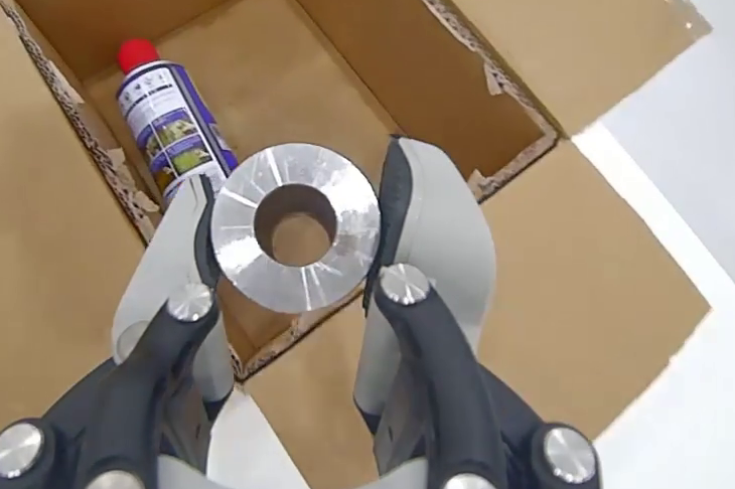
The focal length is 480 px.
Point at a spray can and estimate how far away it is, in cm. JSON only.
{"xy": [175, 130], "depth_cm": 36.2}
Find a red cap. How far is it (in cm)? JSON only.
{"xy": [135, 52], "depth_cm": 39.6}
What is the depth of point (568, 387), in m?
0.23
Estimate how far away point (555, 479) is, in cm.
6.4
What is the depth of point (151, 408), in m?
0.07
